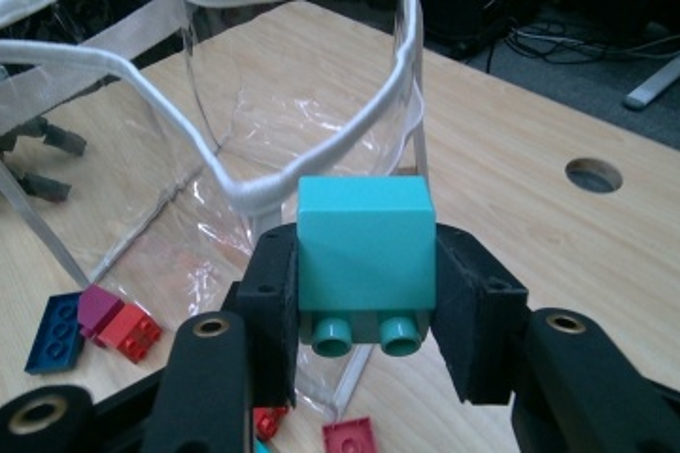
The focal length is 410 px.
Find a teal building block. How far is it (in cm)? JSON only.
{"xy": [365, 227], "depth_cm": 9.5}
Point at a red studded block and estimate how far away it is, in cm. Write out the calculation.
Position in the image: (133, 333)
Edge pixels: (113, 318), (149, 348)
Apparent size = sqrt((149 - 113)^2 + (348 - 318)^2) = 47 px
Physical size: about 3.5 cm
Distance = focal length * physical size / apparent size = 410 * 3.5 / 47 = 30.5 cm
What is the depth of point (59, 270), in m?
0.367
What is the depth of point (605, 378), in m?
0.056
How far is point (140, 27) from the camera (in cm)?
31.1
